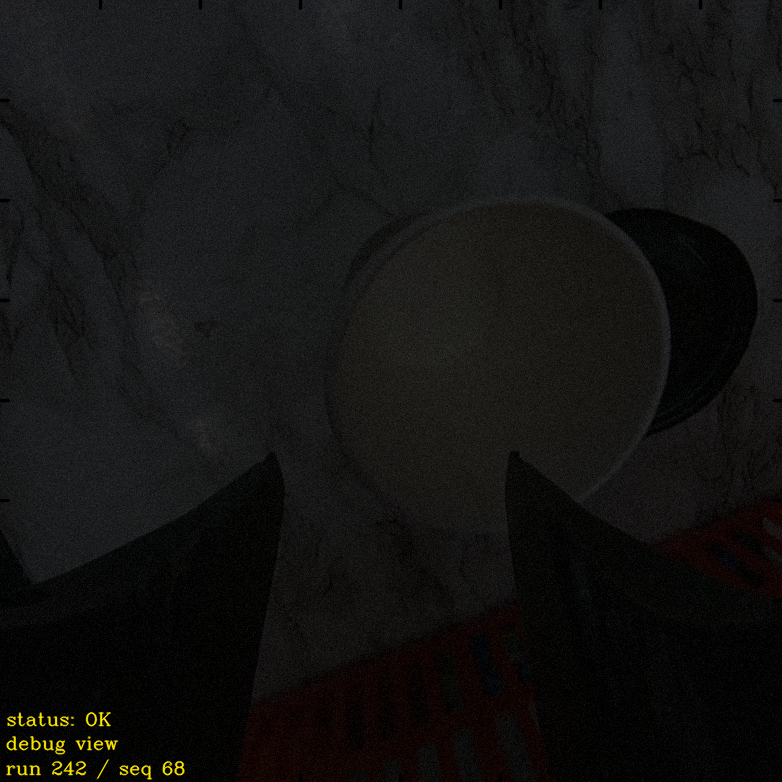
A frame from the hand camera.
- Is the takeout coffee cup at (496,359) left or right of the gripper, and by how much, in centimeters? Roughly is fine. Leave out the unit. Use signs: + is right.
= +4
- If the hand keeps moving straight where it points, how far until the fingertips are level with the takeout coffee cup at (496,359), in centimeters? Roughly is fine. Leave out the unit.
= 9
